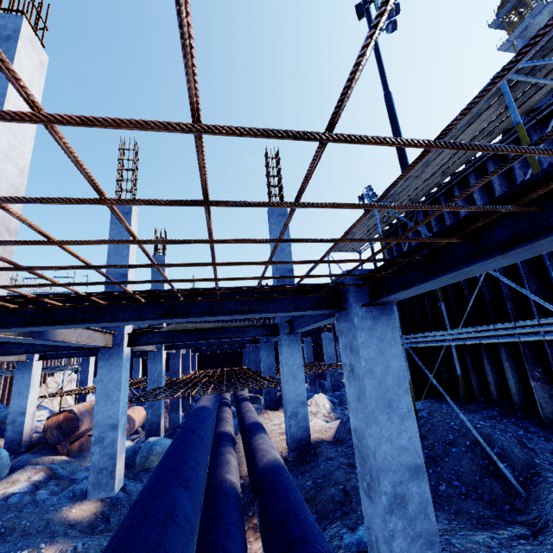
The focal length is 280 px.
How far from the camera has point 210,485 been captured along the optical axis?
13.5 feet

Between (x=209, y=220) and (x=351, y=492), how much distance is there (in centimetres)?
622

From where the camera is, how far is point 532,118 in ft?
18.0

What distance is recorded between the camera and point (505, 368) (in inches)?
242

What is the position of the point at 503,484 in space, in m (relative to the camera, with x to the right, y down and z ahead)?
(3.74, 3.43, 4.56)

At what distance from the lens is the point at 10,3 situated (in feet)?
14.7

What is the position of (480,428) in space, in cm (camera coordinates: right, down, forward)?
(409, 304, 554)

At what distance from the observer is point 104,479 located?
670 centimetres

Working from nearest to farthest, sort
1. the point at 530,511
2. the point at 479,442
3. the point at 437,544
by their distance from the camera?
the point at 437,544 < the point at 530,511 < the point at 479,442

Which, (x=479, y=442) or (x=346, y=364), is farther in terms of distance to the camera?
(x=479, y=442)

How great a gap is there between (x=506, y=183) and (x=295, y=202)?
7046 millimetres

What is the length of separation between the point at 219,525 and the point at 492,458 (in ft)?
16.3

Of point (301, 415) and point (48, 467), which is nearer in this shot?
point (301, 415)

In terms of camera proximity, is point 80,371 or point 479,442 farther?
point 80,371

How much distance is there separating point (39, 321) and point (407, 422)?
4.56 m

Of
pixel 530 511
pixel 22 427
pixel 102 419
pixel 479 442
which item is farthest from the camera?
pixel 22 427

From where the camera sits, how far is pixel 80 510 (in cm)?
687

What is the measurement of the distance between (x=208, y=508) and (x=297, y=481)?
3.79 m

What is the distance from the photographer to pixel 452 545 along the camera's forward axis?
3.49 m

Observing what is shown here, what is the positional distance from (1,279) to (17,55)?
3171 millimetres

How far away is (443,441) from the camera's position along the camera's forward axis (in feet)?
18.6

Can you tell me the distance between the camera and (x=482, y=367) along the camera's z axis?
22.5ft

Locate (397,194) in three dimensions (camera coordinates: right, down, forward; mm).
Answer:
(3443, -2333, 7898)
